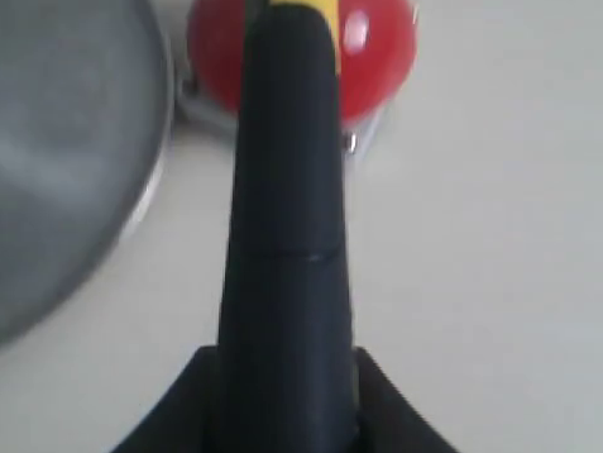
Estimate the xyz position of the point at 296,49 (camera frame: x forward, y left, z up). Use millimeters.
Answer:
(97, 1, 27)

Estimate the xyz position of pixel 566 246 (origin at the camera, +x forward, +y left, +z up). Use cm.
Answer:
(26.7, -11.1, -0.8)

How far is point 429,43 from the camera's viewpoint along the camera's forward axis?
1.000ft

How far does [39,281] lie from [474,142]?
0.198 metres

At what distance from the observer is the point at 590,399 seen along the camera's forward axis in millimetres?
246

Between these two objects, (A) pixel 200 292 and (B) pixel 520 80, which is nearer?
(A) pixel 200 292

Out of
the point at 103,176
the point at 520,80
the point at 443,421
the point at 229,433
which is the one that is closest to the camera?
the point at 229,433

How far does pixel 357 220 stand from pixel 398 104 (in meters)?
0.062

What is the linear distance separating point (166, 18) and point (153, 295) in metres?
0.142

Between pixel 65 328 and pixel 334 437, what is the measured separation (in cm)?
20.7

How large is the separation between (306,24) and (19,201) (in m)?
0.217

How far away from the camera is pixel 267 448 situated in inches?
2.89

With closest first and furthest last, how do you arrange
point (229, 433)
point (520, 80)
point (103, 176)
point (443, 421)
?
point (229, 433), point (443, 421), point (103, 176), point (520, 80)

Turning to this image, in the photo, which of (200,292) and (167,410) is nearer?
(167,410)

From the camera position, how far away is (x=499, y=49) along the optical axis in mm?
303

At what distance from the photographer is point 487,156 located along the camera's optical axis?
0.282 meters

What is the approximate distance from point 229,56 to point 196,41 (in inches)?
0.71

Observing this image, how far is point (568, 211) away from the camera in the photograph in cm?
27.3

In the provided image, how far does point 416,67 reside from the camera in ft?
0.982

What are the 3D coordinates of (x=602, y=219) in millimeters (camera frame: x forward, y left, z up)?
(271, -127, 3)

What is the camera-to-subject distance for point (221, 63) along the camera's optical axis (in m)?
0.242

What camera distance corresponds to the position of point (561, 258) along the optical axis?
26.5 centimetres

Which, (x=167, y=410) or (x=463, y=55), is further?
(x=463, y=55)
